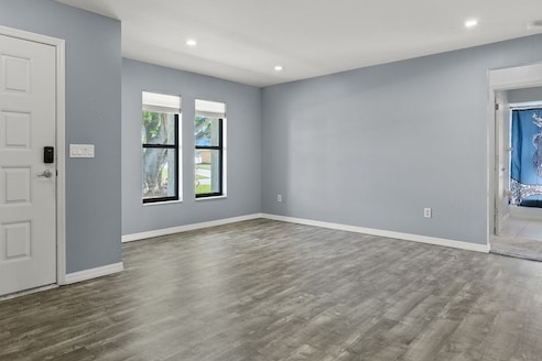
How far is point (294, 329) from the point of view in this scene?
8.02ft

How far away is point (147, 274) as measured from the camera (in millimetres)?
3487

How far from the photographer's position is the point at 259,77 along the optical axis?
6110mm

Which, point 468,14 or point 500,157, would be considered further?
point 500,157

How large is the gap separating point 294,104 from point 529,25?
347 cm

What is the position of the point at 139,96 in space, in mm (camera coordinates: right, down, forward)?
(-1917, -1227, 4950)

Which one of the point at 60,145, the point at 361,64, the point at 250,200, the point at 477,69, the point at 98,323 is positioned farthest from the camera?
the point at 250,200

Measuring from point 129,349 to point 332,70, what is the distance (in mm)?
4939

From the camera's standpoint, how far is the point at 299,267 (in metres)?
3.82

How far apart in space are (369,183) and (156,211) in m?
3.28

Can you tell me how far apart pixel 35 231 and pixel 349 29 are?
3698 mm

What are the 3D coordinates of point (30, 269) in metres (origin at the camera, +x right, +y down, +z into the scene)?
(-2.06, 0.75, 2.92)

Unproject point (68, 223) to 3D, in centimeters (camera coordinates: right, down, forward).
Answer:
(-186, 40, 315)

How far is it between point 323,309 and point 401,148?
10.7 ft

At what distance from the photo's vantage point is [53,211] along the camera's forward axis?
304cm

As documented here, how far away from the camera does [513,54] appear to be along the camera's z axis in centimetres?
431

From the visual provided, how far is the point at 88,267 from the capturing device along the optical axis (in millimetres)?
3311

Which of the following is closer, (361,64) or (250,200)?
(361,64)

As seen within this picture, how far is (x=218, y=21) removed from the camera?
357 cm

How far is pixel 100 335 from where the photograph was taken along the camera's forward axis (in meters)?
2.27

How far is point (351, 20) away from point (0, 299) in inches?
160

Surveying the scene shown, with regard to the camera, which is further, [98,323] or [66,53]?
[66,53]

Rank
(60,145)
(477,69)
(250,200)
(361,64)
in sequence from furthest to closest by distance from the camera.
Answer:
1. (250,200)
2. (361,64)
3. (477,69)
4. (60,145)
